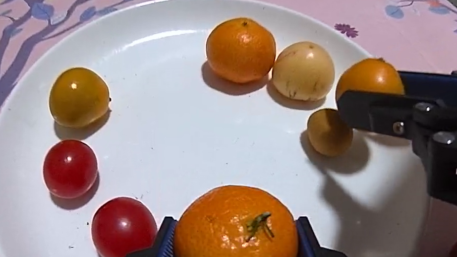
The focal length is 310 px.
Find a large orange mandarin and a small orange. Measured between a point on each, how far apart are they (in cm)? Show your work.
Large orange mandarin: pixel (237, 236), depth ≈ 9.8 cm
Small orange: pixel (240, 50), depth ≈ 18.9 cm
Offset in the image plane ≈ 9.1 cm
Depth offset = 18.9 - 9.8 = 9.1 cm
Total distance = √(offset in the image plane² + depth offset²) = √(9.1² + 9.1²) = 12.9 cm
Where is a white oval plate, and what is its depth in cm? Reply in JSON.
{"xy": [181, 134], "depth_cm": 18.8}
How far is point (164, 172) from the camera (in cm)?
17.2
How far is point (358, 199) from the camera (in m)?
0.17
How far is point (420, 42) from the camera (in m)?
0.30
